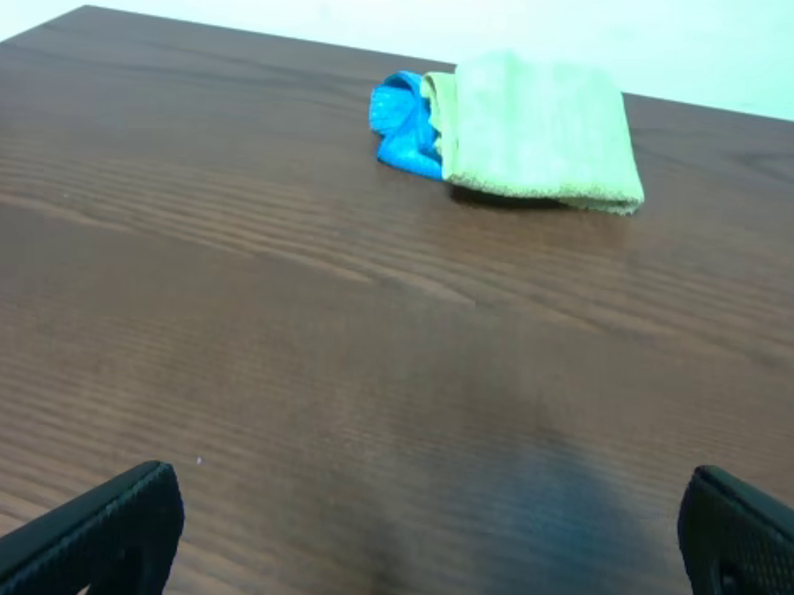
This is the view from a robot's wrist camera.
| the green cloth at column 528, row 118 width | 5.6 in |
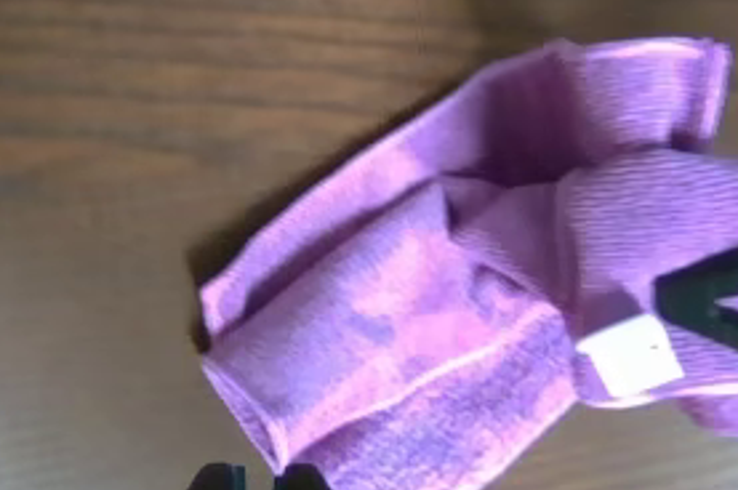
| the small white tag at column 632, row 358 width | 0.9 in |
